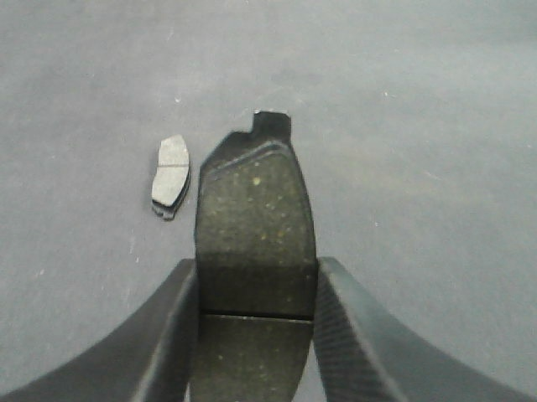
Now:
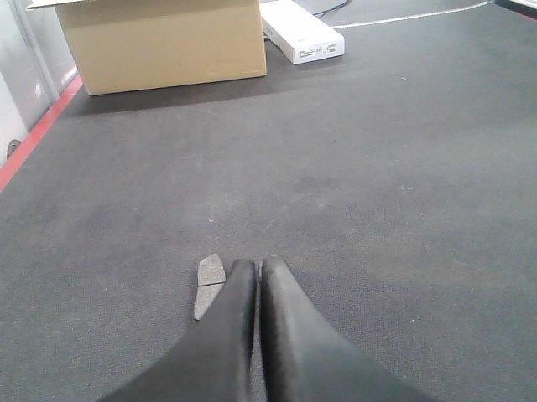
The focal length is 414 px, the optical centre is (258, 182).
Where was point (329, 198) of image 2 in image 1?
[308, 94]
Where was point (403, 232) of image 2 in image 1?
[379, 138]
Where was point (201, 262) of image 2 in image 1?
[163, 142]
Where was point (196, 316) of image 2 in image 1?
[154, 197]
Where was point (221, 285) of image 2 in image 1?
[183, 167]
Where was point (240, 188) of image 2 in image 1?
[213, 70]
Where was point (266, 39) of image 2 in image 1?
out of view
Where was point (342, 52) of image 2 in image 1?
out of view
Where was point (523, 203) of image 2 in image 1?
[503, 125]
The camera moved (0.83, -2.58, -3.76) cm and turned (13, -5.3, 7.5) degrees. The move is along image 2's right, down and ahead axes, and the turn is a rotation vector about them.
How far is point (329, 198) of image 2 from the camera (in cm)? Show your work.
Same point in image 1: (308, 94)
Lens distortion: small
Without the rotation = (308, 94) rotated by (-13, 5.3, -7.5) degrees = (340, 180)
Parallax in y = 180 - 198 = -18 px
Pixels from centre = 180 - 182 = -2 px
Depth = (focal length · move down - pixels from centre · move ahead) / parallax = (414 · (-2.58) - (-2) · (-3.76)) / (-18) = (-1068.12 - 7.52) / (-18) = -1075.64 / (-18) = 59.8 cm
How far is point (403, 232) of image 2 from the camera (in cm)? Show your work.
Same point in image 1: (379, 138)
Lens distortion: small
Without the rotation = (379, 138) rotated by (-13, 5.3, -7.5) degrees = (421, 214)
Parallax in x = 421 - 403 = 18 px
Pixels from centre = 421 - 258 = 163 px
Depth = (focal length · move right - pixels from centre · move ahead) / parallax = (414 · 0.83 - 163 · (-3.76)) / 18 = (343.62 - (-612.88)) / 18 = 956.5 / 18 = 53.1 cm
